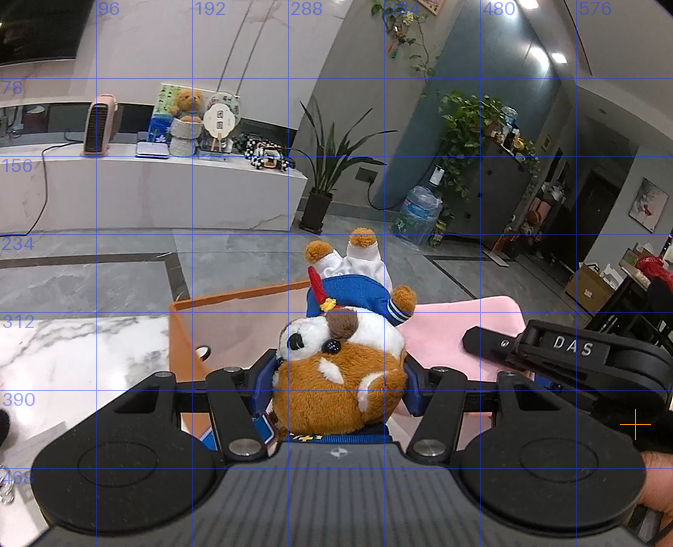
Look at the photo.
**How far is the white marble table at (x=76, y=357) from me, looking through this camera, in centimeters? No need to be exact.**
24 centimetres

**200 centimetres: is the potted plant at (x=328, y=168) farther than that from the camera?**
no

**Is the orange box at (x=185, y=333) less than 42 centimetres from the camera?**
yes

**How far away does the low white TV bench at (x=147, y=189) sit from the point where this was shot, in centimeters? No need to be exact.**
105 centimetres

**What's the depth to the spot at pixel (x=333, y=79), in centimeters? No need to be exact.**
144 centimetres

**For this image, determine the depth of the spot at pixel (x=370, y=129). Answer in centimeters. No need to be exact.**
178 centimetres

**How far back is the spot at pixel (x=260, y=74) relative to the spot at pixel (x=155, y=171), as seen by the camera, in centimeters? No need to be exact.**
20 centimetres

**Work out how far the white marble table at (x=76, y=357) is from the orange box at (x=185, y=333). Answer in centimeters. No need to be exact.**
18 centimetres

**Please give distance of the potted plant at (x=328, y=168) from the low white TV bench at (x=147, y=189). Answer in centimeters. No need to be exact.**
91 centimetres

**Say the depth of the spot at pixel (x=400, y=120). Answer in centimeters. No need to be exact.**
184 centimetres

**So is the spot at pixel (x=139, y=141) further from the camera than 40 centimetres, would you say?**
yes

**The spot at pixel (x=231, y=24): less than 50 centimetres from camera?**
no

